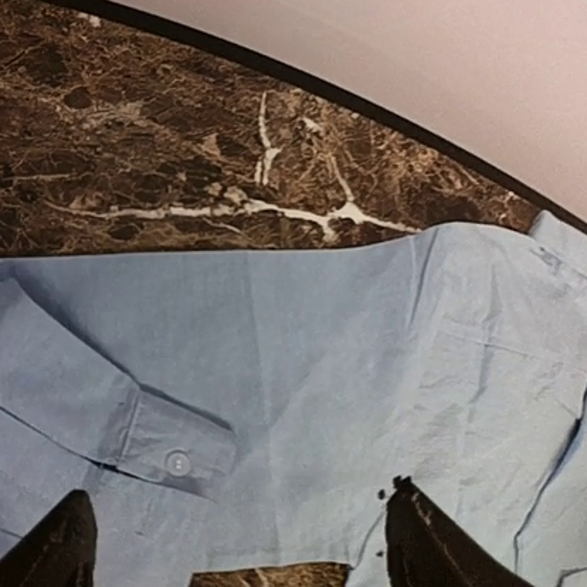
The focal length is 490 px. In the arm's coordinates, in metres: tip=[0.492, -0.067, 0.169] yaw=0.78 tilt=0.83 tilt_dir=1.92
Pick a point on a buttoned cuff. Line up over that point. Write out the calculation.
Buttoned cuff: at (170, 453)
Spot straight below the gripper: (121, 454)
Offset right in the image ≈ 0.026 m
Offset up in the image ≈ -0.001 m
Image right, in the arm's axes = (cos(yaw), sin(yaw)) = (cos(0.78), sin(0.78)) = (0.711, 0.703)
Image up, in the arm's axes = (-sin(yaw), cos(yaw)) = (-0.703, 0.711)
Move = offset right × image right + offset up × image up = 0.026 × (0.711, 0.703) + (-0.001) × (-0.703, 0.711) = (0.019, 0.018) m
Goal = tip + move = (0.492, -0.067) + (0.019, 0.018) = (0.511, -0.049) m
Distance to move = √(0.019² + 0.018²) = 0.026 m
Lined up before the move (within 0.02 m)? 0.026 ≥ 0.02, so no
